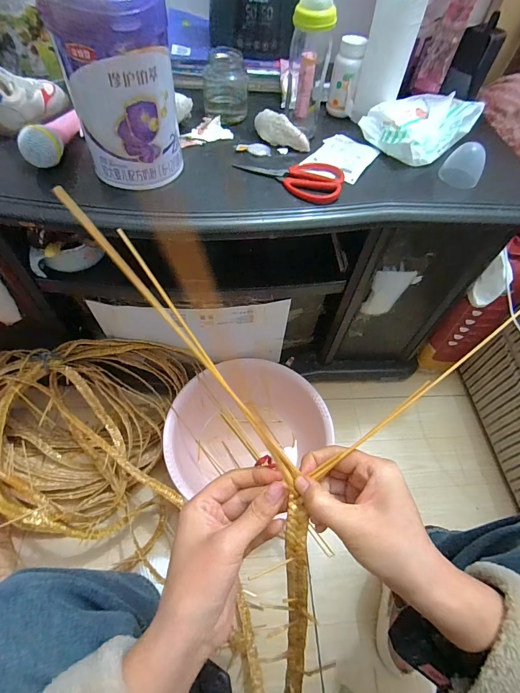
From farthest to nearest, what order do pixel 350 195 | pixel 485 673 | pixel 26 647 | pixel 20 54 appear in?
pixel 20 54 → pixel 350 195 → pixel 26 647 → pixel 485 673

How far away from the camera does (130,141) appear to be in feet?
1.400

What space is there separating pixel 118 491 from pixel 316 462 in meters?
0.553

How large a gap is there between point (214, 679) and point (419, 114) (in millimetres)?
797

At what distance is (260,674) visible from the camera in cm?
59.9

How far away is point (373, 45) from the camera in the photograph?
0.537 meters

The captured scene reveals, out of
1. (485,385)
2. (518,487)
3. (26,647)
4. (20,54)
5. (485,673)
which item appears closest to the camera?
(485,673)

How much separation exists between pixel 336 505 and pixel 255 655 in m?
0.557

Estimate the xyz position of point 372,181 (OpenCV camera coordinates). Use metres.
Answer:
(0.175, -0.255, 0.534)

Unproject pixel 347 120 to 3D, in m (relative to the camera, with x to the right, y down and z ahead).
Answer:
(0.162, -0.416, 0.636)

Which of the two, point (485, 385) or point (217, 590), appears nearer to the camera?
point (217, 590)

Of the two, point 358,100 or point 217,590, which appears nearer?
point 217,590

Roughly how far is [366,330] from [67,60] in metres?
0.751

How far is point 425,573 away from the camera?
0.247 meters

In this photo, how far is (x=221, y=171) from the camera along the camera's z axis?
1.725ft

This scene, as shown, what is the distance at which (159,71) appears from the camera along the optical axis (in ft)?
1.309

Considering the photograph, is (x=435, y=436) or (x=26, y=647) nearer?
(x=26, y=647)

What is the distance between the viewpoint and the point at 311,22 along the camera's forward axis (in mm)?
472

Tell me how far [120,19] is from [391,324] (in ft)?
2.441

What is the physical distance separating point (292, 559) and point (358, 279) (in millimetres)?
513

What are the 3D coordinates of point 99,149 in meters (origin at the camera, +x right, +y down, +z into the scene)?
(-0.205, -0.251, 0.441)

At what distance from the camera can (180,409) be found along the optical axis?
0.767 metres

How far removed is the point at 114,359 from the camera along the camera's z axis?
2.465 feet
